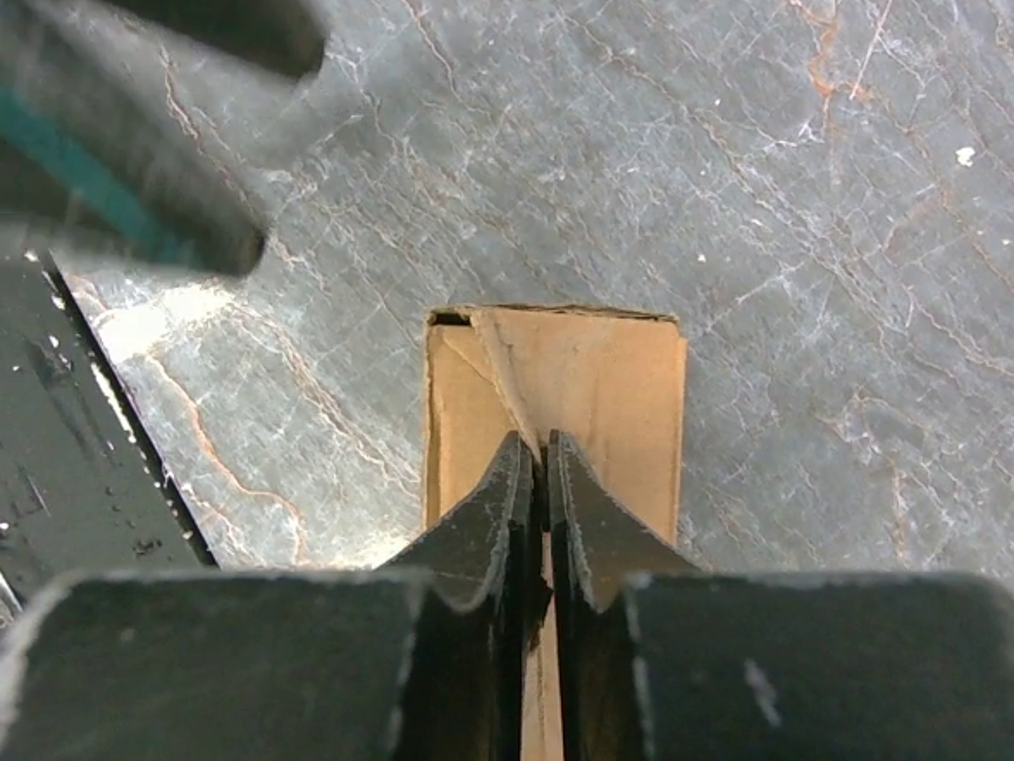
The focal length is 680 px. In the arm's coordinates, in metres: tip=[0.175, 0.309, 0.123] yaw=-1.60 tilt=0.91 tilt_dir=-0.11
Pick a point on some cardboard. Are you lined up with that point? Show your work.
Cardboard: pixel (594, 374)
Spot straight below the gripper: (508, 419)
Error right in the picture ≈ 0.014 m
Error up in the picture ≈ 0.016 m
Picture right, in the arm's axes = (cos(yaw), sin(yaw)) = (cos(-1.60), sin(-1.60)) = (-0.029, -1.000)
Picture up, in the arm's axes = (-sin(yaw), cos(yaw)) = (1.000, -0.029)
Move = error right × picture right + error up × picture up = 0.014 × (-0.029, -1.000) + 0.016 × (1.000, -0.029) = (0.016, -0.014) m
Goal = tip + move = (0.175, 0.309) + (0.016, -0.014) = (0.191, 0.295) m
Length of the move = √(0.016² + (-0.014)²) = 0.021 m
Lined up (within 0.02 m)? 0.021 ≥ 0.02, so no
